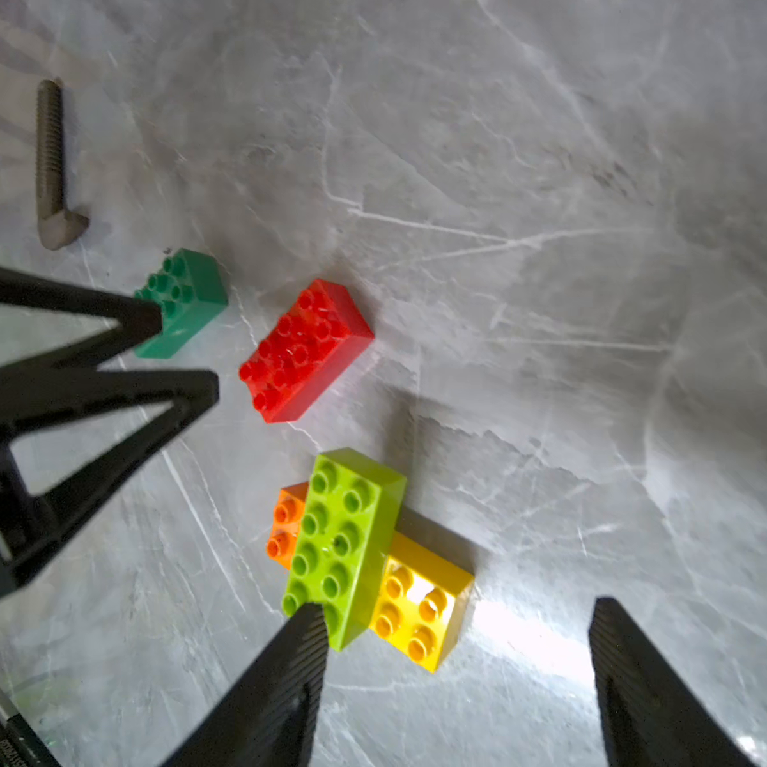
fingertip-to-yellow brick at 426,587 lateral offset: 9 mm to the left
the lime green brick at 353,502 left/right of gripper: left
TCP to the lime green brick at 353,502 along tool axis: 62 mm
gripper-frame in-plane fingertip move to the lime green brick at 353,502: 35 mm to the left, 21 mm down
